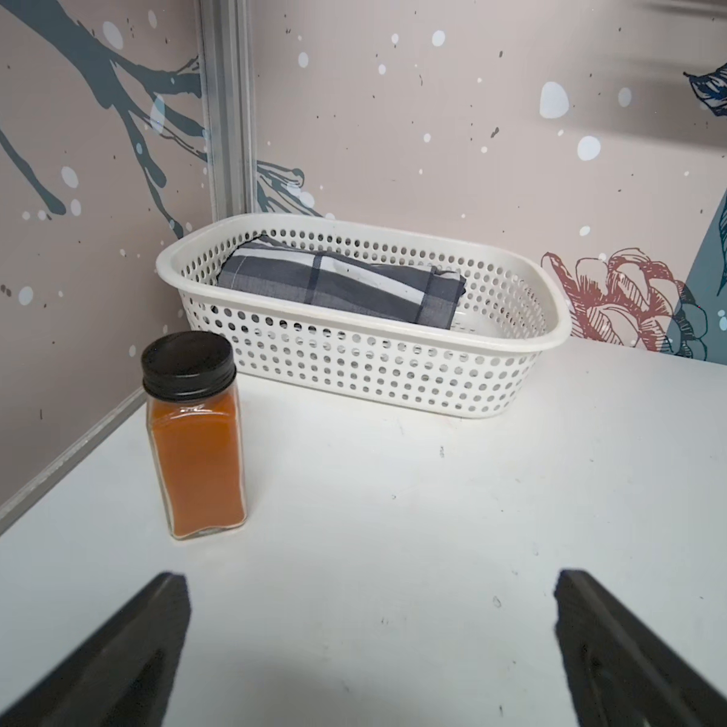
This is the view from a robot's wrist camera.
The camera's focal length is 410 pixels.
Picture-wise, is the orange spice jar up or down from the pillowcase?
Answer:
down
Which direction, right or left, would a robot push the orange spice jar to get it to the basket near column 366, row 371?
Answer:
right
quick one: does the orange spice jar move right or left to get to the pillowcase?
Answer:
right
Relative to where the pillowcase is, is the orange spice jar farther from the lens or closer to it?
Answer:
closer
